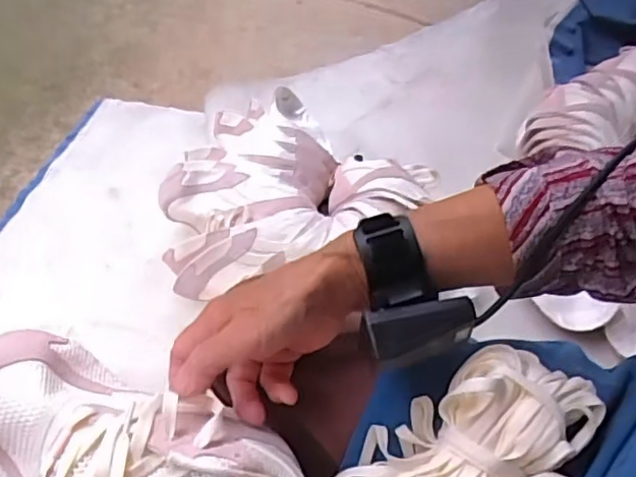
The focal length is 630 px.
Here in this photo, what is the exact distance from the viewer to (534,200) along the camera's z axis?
0.374 meters

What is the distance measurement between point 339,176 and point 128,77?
648 mm

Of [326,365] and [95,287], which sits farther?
[95,287]

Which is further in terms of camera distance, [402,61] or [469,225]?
[402,61]

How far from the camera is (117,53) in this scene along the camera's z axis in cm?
141.8

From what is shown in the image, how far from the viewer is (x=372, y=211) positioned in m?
0.901

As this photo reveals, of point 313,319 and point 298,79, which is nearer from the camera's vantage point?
point 313,319

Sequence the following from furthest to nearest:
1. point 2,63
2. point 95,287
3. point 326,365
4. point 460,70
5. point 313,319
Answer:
point 2,63
point 460,70
point 95,287
point 326,365
point 313,319

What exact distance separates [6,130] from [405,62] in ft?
2.653

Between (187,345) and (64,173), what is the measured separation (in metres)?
0.827

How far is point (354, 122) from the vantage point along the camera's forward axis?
47.95 inches

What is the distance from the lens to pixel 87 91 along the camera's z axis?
4.480ft

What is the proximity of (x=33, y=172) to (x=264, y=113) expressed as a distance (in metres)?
0.485

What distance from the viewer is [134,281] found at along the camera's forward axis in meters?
1.013

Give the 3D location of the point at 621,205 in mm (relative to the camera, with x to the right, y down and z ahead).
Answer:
(175, -19, 362)

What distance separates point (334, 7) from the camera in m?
1.513

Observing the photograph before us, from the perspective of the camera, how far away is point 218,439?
1.207ft

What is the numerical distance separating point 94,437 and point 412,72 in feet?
3.521

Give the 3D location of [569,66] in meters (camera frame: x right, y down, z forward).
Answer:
(0.485, -0.331, 1.215)

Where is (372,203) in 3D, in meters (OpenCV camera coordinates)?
(0.079, -0.049, 0.904)

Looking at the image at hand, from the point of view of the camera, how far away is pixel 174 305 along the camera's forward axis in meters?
0.973

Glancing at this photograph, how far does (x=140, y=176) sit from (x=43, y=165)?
0.665 ft

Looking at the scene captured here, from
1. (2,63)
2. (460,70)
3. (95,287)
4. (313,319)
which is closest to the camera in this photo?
(313,319)
